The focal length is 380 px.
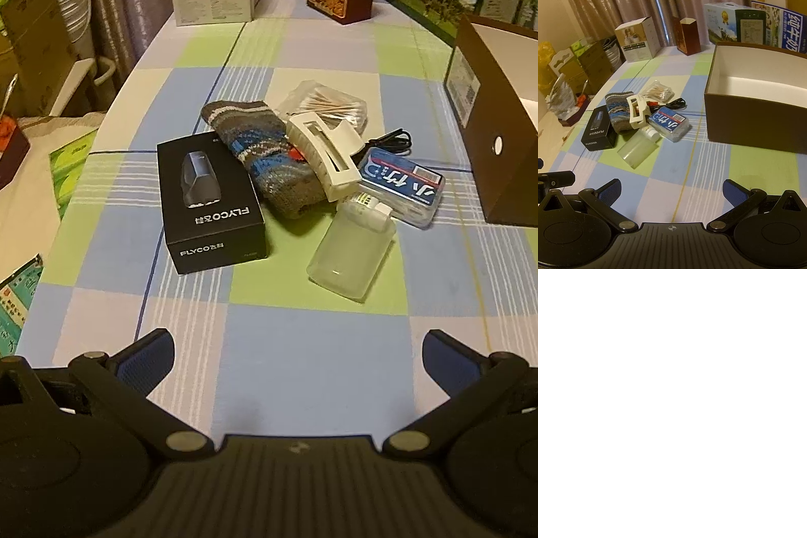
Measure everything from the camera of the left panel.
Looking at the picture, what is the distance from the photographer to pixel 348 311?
304 millimetres

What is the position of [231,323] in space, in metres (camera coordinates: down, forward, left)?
(0.044, 0.304, 0.031)

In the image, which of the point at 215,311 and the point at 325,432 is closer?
the point at 325,432

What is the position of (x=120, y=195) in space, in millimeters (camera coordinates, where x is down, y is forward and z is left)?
(-75, 376, 158)

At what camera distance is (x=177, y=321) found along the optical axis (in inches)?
12.06

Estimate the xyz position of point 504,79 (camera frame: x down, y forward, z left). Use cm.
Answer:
(-17.8, 27.7, -22.1)

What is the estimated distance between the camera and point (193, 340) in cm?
29.8

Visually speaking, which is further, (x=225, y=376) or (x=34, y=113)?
(x=34, y=113)

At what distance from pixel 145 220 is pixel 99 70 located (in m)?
1.499

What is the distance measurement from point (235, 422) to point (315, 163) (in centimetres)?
22.7

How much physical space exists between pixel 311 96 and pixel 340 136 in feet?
0.386

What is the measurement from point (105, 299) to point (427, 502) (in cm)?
32.0

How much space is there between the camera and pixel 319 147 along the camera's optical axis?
1.047 ft

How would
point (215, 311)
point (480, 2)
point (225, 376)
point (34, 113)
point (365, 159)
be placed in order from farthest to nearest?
point (34, 113)
point (480, 2)
point (365, 159)
point (215, 311)
point (225, 376)

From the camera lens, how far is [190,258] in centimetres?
30.8

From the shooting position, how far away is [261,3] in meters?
0.589

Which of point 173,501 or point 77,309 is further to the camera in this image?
point 77,309

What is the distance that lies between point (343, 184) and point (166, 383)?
216mm

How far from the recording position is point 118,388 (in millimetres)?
81

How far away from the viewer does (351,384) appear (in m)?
0.275

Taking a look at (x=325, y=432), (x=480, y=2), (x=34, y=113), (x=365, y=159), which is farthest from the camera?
(x=34, y=113)

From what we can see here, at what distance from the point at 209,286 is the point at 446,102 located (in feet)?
1.273

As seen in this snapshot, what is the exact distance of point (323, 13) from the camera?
559mm
